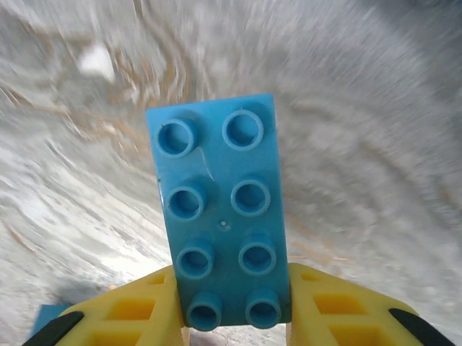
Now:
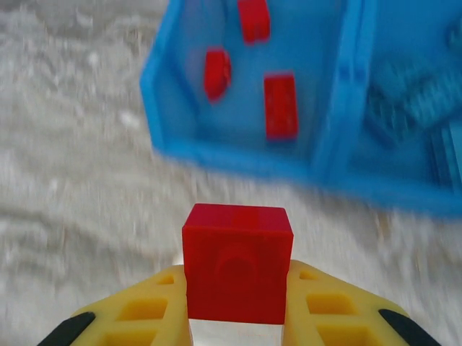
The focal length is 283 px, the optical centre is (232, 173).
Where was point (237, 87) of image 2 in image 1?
out of view
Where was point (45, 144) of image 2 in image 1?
out of view
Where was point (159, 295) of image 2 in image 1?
on the gripper
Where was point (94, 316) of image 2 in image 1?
on the gripper
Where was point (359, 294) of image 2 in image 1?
on the gripper
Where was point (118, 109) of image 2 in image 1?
out of view
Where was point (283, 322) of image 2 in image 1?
on the gripper
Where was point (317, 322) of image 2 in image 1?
on the gripper
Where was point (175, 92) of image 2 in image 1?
out of view
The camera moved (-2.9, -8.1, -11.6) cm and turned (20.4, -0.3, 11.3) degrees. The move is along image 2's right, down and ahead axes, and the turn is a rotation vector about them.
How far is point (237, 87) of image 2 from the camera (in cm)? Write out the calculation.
Same point in image 1: out of view, so can't triangulate
Depth ≈ 32.4 cm
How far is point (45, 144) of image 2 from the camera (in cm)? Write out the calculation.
Same point in image 1: out of view, so can't triangulate
Depth ≈ 33.9 cm
